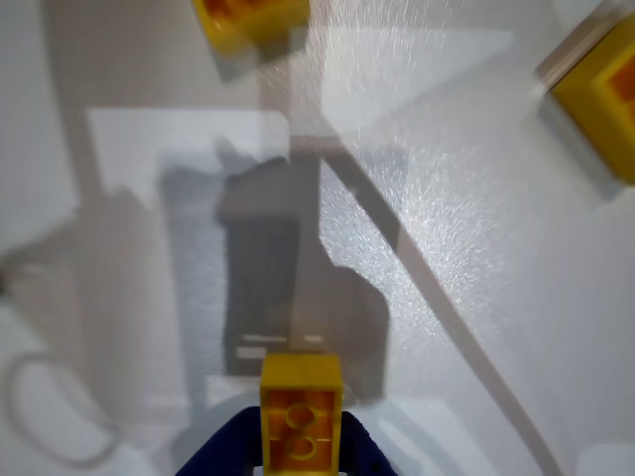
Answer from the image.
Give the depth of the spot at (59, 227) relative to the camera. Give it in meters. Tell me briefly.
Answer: Approximately 0.080 m.
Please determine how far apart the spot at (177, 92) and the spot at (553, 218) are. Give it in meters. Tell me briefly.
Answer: It comes to 0.083 m.
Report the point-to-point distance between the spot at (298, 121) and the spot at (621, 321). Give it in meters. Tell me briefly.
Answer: Looks like 0.091 m.
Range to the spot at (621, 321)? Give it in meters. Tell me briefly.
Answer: Somewhere near 0.084 m.
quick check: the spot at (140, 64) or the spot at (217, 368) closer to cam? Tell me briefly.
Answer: The spot at (140, 64), by the look of it.
